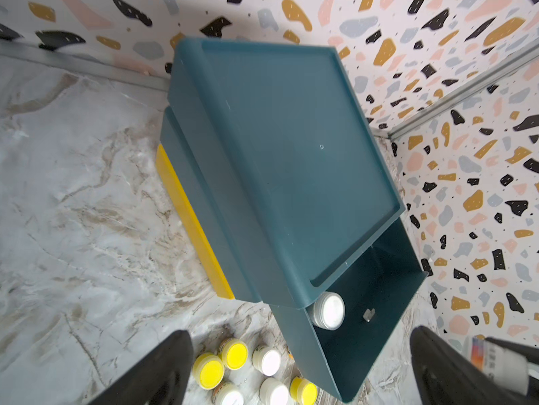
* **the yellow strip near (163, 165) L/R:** left
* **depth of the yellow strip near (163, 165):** 28.9 cm
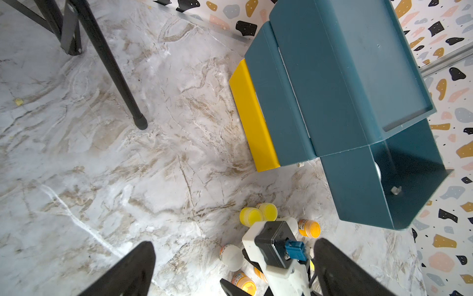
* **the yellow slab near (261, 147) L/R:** right
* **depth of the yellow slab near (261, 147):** 31.9 cm
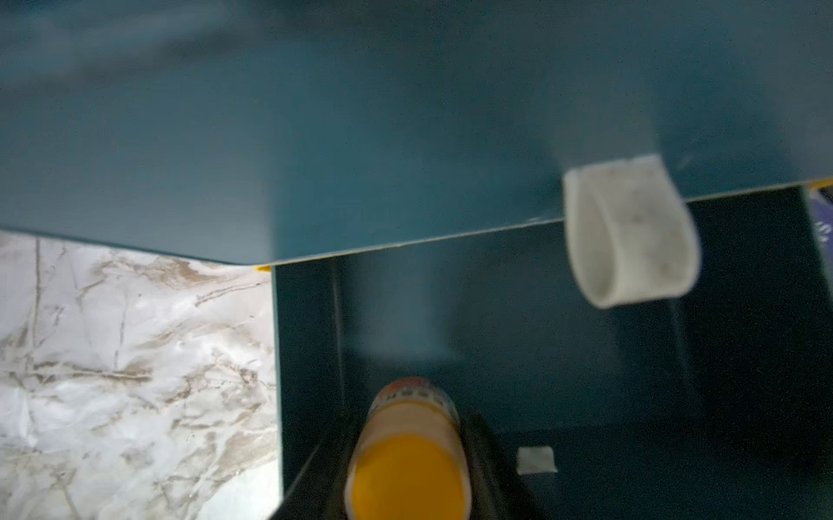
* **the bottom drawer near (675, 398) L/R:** right
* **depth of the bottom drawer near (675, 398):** 14.8 cm
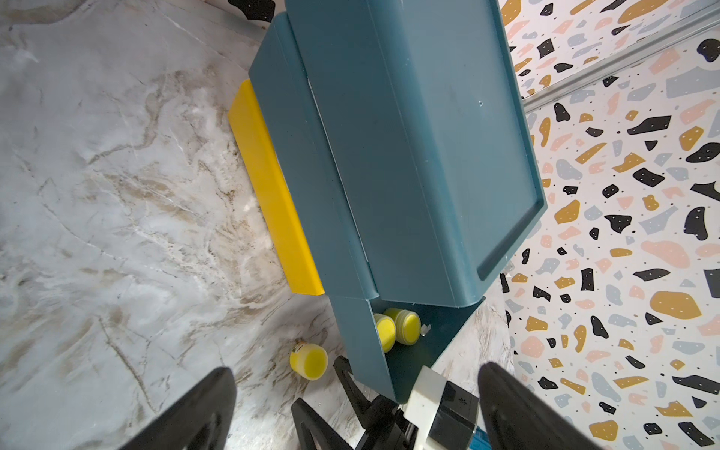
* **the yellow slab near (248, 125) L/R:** left
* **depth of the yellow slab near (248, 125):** 23.3 cm
